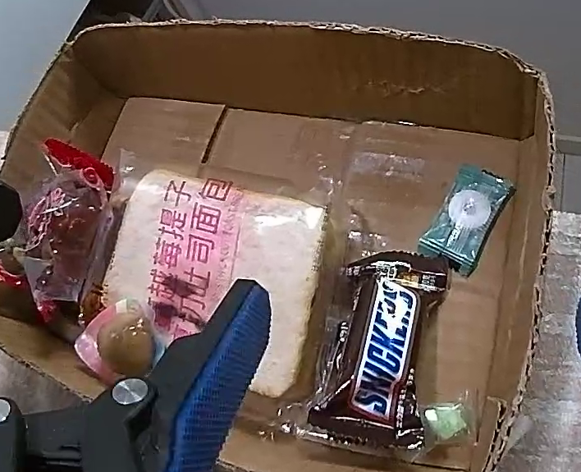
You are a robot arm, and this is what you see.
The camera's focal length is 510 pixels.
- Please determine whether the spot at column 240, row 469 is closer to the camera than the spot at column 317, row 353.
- Yes
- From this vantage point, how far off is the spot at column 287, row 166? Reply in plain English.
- That's 254mm.
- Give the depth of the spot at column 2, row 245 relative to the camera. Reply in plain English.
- Somewhere near 239mm.
